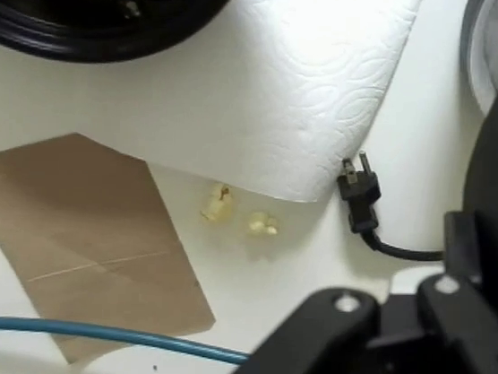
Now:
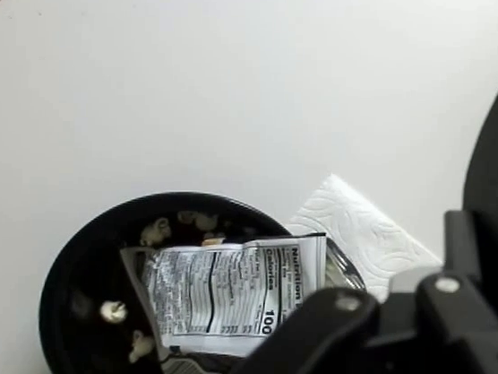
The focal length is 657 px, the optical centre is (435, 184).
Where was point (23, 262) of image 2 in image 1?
out of view
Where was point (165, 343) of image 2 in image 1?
out of view
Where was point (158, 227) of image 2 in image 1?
out of view
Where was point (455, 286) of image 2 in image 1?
on the gripper
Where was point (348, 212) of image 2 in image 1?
out of view
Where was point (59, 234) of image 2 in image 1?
out of view
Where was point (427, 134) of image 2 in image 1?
out of view
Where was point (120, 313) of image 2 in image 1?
out of view
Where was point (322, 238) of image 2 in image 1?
out of view
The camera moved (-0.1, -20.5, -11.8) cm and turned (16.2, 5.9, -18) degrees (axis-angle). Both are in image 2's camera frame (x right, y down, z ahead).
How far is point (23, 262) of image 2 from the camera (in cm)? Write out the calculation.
In image 1: out of view, so can't triangulate
Depth ≈ 46.2 cm
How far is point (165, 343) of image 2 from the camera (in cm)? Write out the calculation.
In image 1: out of view, so can't triangulate
Depth ≈ 41.9 cm
